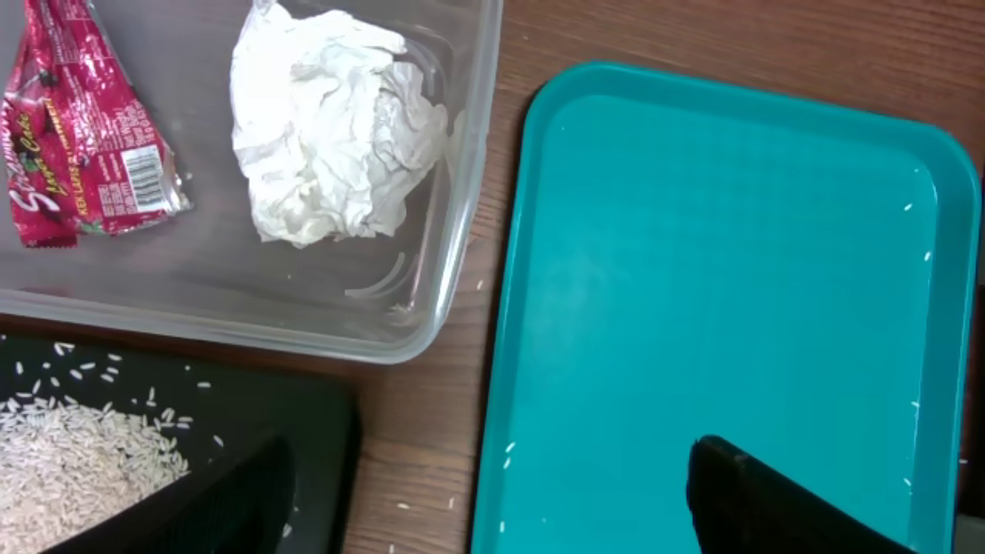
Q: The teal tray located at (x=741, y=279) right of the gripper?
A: yes
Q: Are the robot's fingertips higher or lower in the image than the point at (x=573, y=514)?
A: In the image, the robot's fingertips appear higher than the point at (x=573, y=514).
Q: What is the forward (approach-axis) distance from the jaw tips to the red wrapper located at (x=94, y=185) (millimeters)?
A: Approx. 171 mm.
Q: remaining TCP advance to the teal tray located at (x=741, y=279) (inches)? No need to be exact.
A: 8 in more.
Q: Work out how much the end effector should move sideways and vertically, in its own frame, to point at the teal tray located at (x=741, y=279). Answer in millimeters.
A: Move 154 mm right and 64 mm down.
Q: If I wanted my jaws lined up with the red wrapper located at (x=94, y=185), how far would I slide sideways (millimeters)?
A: Approximately 199 mm left.
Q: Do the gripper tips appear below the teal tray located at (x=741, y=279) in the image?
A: Yes.
